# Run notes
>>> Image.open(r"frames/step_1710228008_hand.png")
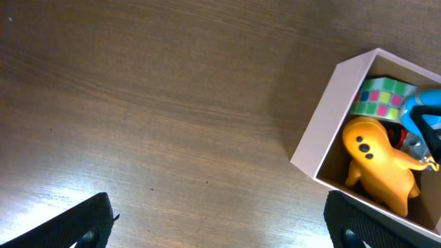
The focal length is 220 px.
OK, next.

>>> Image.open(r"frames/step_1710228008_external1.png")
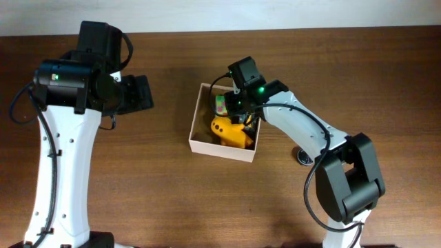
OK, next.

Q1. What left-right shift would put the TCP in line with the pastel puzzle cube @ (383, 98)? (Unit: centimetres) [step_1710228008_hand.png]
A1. Right 23.6 cm

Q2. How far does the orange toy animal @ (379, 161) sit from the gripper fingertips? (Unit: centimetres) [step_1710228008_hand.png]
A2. Around 32.3 cm

